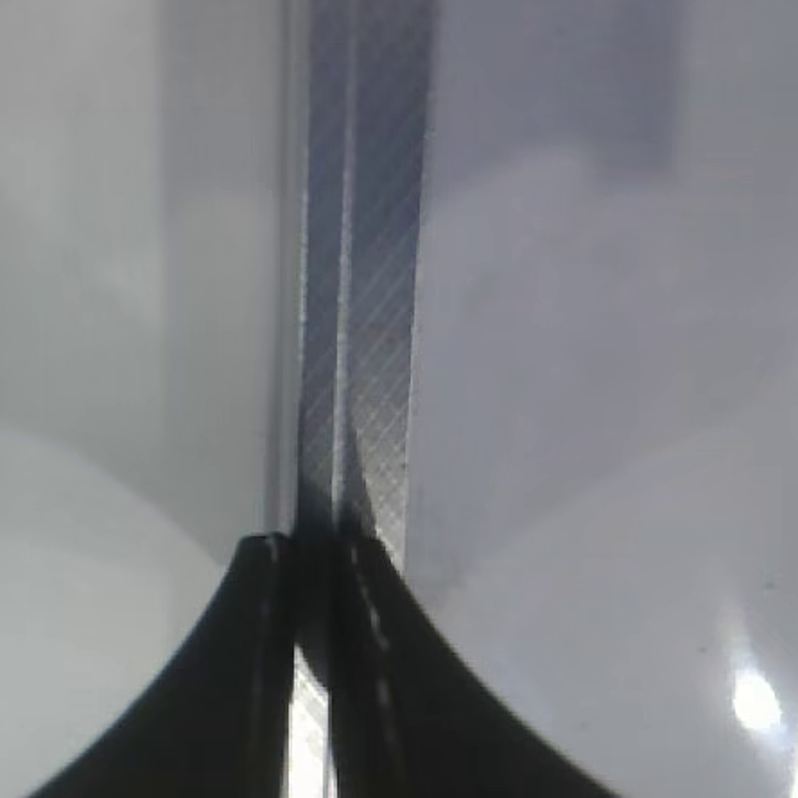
Give the two-axis move, ignoring depth, that centers the gripper on the grey metal strip at [364, 291].
A) right 0.01 metres / up 0.04 metres
B) right 0.01 metres / down 0.04 metres

A

Report the depth value at the grey metal strip at [364, 291].
A) 0.20 metres
B) 0.10 metres
C) 0.39 metres

B

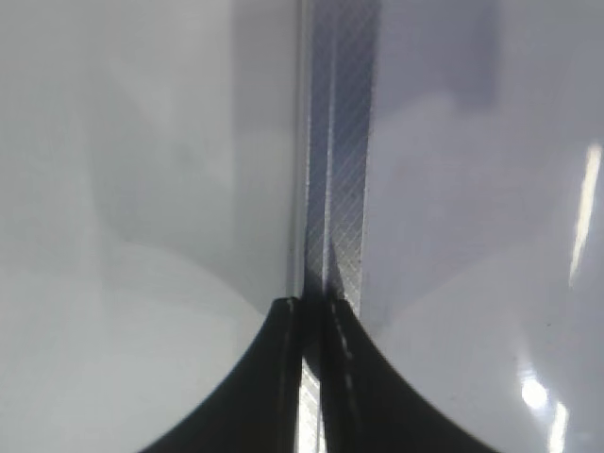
Give the two-axis move, ignoring depth, that centers the gripper on the frame rail at [340, 170].
A) right 0.01 metres / down 0.04 metres
B) right 0.01 metres / up 0.04 metres

B

Report the depth value at the frame rail at [340, 170].
A) 0.06 metres
B) 0.10 metres

B

